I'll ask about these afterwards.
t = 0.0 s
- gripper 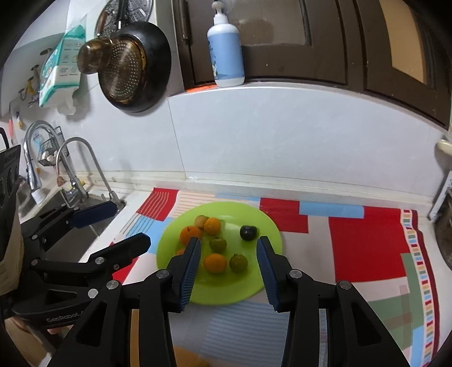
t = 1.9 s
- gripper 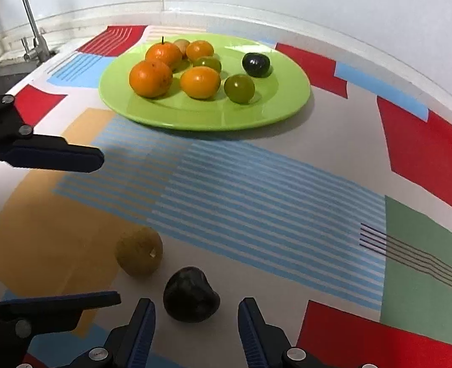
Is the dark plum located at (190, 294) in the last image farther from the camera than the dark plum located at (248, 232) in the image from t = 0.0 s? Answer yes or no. no
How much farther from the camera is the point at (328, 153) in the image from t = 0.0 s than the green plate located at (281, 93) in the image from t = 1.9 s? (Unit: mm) 43 millimetres
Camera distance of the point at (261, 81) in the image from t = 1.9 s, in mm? ~269 millimetres
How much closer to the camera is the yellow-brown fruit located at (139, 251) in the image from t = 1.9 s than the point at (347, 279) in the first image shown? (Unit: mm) 87 millimetres
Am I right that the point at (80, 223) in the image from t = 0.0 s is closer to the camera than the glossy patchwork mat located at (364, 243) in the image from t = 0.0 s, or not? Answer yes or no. yes
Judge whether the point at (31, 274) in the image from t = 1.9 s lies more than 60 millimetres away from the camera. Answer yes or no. yes
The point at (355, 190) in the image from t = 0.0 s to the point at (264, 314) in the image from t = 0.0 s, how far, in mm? ~307 millimetres
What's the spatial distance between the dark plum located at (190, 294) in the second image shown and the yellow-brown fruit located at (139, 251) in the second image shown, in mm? ~35 millimetres
